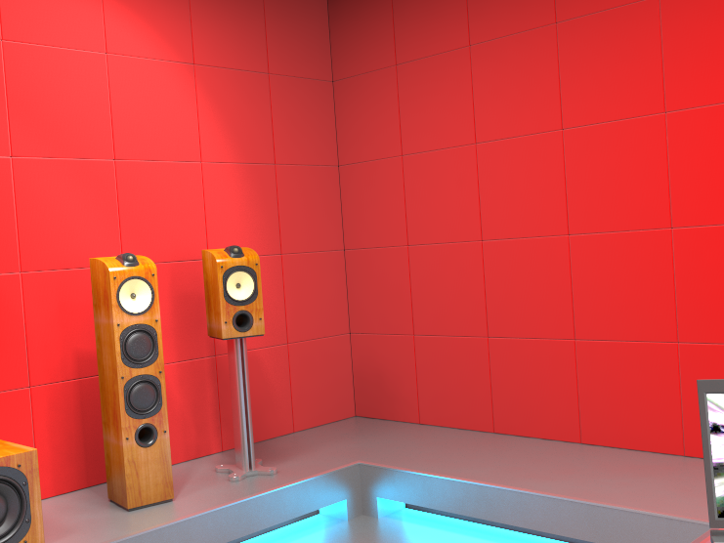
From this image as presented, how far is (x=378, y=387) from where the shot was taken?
5048 mm

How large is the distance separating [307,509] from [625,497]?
1.36 metres

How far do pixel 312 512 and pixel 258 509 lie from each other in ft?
1.80

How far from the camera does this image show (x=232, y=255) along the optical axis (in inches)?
153

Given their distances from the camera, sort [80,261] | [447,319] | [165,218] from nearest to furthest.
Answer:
1. [80,261]
2. [165,218]
3. [447,319]

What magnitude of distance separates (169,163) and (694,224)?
246cm

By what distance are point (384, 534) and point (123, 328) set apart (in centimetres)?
144

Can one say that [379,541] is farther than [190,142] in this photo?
No

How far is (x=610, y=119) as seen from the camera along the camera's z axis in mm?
3951

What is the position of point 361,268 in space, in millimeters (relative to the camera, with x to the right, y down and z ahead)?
(-6, -20, 5082)

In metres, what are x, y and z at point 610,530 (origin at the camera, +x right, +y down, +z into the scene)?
(0.91, 0.95, 3.20)

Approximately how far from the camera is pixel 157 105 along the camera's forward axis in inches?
167

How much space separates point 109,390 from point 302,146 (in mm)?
1968

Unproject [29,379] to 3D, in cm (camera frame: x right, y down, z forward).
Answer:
(-145, 47, 373)

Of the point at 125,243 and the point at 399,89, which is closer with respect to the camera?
the point at 125,243

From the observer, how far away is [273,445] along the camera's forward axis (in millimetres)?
4541

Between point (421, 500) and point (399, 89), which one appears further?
point (399, 89)

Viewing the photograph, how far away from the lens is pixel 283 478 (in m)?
3.87

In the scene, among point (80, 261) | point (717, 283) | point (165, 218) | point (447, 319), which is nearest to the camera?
point (717, 283)

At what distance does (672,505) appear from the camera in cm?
316

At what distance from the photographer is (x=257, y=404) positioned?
4.65 meters

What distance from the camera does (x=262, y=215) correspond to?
4.71m

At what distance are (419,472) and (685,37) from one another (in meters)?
2.18
